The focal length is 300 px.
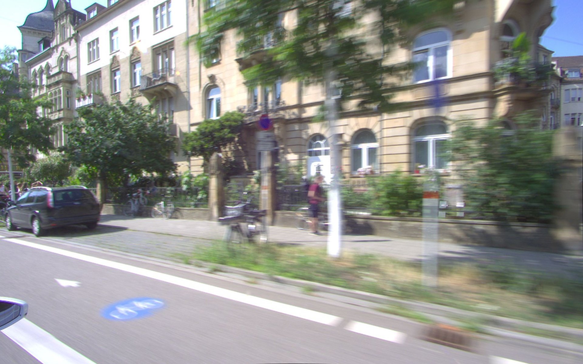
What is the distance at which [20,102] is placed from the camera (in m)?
14.2

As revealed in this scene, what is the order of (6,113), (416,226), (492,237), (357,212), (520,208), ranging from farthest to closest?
1. (6,113)
2. (357,212)
3. (416,226)
4. (492,237)
5. (520,208)

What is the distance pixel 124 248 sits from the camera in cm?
727

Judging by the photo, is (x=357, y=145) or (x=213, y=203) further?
(x=357, y=145)

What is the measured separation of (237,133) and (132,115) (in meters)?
5.50

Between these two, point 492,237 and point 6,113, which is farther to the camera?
point 6,113

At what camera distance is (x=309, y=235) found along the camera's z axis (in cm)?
828

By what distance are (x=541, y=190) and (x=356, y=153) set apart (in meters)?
9.48

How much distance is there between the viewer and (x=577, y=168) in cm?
597

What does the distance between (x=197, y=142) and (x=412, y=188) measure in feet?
37.5

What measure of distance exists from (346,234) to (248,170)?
1044cm

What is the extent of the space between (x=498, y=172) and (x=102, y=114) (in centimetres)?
1670

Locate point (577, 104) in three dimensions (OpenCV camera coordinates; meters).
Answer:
(42.86, -11.92, 44.71)

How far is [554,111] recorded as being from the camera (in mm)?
44954

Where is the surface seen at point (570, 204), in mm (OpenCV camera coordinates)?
(5620, 326, 6010)

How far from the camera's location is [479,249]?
6.62 metres

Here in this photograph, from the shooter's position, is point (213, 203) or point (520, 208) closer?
point (520, 208)

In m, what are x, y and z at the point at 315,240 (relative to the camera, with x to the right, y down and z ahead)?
(0.59, 1.31, 7.60)

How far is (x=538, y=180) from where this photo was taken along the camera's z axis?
6239mm

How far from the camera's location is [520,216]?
6548 mm

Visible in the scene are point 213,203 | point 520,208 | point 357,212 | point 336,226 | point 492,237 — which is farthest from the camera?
point 213,203

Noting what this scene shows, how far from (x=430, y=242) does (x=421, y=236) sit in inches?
9.8

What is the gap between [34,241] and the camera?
8.77m
